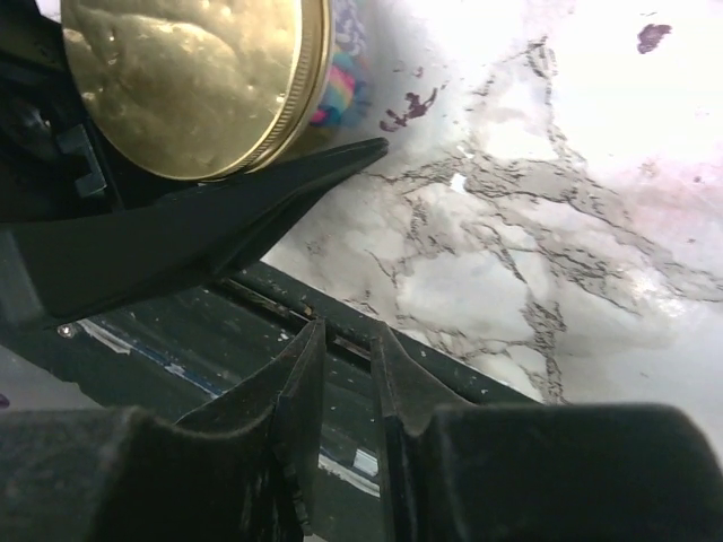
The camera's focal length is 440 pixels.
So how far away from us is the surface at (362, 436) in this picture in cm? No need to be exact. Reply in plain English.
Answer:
The surface at (362, 436) appears at a camera distance of 23 centimetres.
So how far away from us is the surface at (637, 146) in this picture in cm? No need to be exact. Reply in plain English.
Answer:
The surface at (637, 146) appears at a camera distance of 15 centimetres.
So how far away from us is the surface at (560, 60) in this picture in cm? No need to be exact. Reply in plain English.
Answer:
The surface at (560, 60) appears at a camera distance of 15 centimetres.
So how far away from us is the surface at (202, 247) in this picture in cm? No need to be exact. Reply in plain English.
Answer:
The surface at (202, 247) appears at a camera distance of 12 centimetres.
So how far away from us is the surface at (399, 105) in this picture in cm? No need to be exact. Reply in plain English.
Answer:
The surface at (399, 105) appears at a camera distance of 17 centimetres.
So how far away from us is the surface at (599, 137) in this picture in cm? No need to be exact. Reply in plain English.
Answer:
The surface at (599, 137) appears at a camera distance of 15 centimetres.
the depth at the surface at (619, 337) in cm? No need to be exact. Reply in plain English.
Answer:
In camera coordinates, the surface at (619, 337) has a depth of 17 centimetres.
